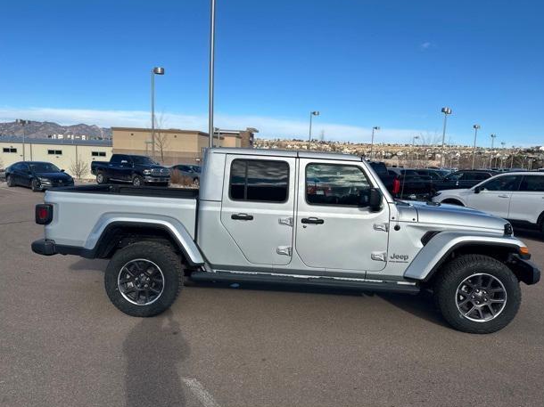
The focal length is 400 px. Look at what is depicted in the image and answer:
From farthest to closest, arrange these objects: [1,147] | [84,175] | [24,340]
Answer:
[1,147], [84,175], [24,340]

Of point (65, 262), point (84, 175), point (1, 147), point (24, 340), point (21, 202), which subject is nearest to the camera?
point (24, 340)

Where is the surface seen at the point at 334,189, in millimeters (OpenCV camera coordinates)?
(712, -162, 4564)

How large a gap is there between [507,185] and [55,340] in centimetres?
1069

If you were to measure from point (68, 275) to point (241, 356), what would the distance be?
141 inches

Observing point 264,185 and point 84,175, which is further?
point 84,175

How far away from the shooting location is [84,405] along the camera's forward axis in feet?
9.72

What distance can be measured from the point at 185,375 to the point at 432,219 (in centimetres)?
302

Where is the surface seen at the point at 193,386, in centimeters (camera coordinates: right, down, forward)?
(-63, 148, 327)

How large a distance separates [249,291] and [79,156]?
5648 cm

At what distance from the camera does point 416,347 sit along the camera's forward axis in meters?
4.09

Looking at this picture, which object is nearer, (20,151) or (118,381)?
(118,381)

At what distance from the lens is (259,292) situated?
558cm

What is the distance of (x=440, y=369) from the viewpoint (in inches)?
145

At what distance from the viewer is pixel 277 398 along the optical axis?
315cm

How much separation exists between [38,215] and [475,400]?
4819 mm

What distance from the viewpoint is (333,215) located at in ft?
14.7

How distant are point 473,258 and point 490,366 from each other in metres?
1.13

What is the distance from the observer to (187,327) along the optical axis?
4.38 meters

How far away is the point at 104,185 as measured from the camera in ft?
19.4

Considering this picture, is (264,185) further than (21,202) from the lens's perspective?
No

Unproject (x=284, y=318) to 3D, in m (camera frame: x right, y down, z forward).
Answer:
(0.14, 1.34, 4.71)

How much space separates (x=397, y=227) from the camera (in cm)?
445
